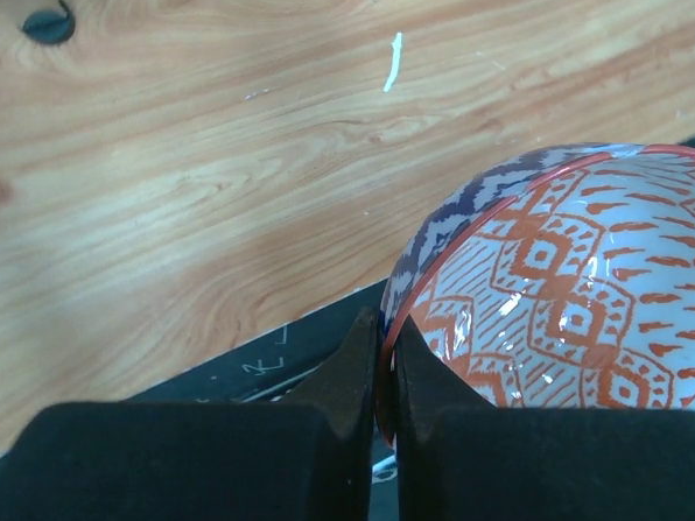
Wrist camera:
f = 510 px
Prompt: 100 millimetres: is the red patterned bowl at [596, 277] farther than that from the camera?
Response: Yes

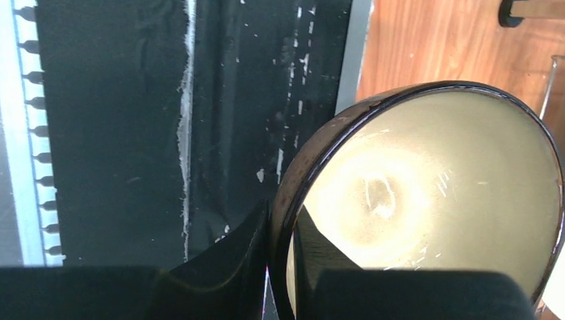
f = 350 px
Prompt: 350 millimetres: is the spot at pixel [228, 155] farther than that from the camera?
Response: No

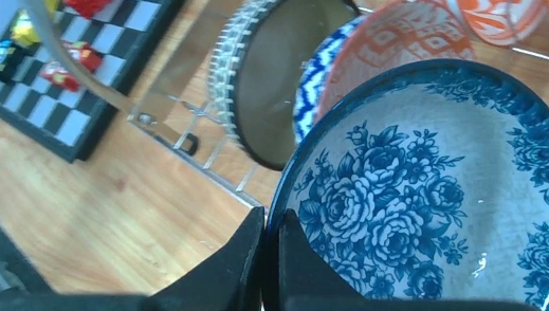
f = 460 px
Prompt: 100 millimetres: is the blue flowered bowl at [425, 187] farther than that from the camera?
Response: Yes

